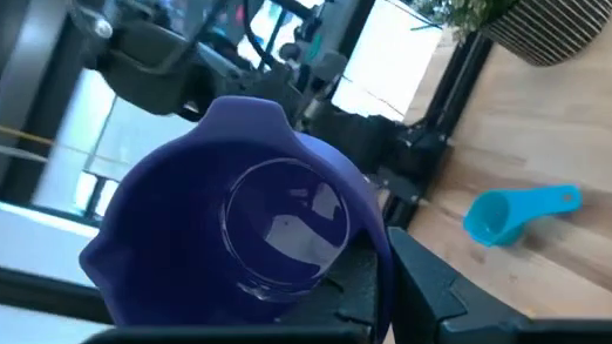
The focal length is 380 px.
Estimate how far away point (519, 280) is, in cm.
42.7
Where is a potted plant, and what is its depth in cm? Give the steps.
Position in the image: (538, 8)
Endpoints: (429, 16), (609, 16)
Size in pixels = 609 - 429 = 180 px
Real size ≈ 20.9 cm
Distance from the camera = focal length × real size / size in pixels = 380 × 20.9 / 180 = 44.1 cm
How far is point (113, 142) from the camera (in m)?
2.84
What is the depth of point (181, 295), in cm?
12.3
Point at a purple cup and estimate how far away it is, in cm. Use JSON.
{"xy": [243, 203], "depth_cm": 13.6}
